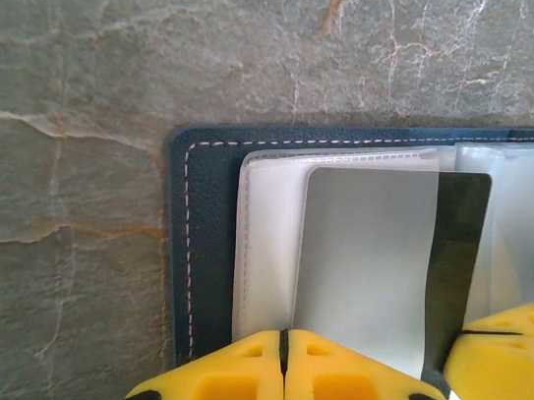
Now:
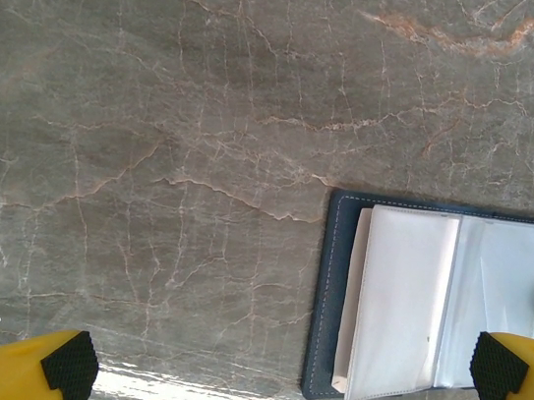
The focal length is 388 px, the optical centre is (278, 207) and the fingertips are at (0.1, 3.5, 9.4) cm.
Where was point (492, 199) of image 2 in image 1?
[471, 114]
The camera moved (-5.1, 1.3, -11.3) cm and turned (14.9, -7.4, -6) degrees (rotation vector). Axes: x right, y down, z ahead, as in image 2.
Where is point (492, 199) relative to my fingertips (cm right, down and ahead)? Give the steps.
In image 1: (471, 114)
Lens distortion: small
Without the rotation = (471, 114) rotated by (-14.9, 7.4, 6) degrees = (537, 238)
Parallax in x = 537 - 492 = 45 px
Pixels from centre = 537 - 278 = 259 px
Depth = (focal length * move right - pixels from centre * move ahead) / parallax = (388 * (-5.1) - 259 * (-11.3)) / 45 = (-1978.8 - (-2926.7)) / 45 = 947.9 / 45 = 21.1 cm
Right of the camera = (x - centre x) * depth / focal length = (492 - 278) * 21.1 / 388 = 11.6 cm
Down from the camera = (y - centre y) * depth / focal length = (199 - 207) * 21.1 / 388 = -0.4 cm
From the fingertips = (right, down, depth) - fingertips = (11.6, -0.4, 21.1) - (0.1, 3.5, 9.4) = (11.5, -3.9, 11.7) cm
Between the fingers? no
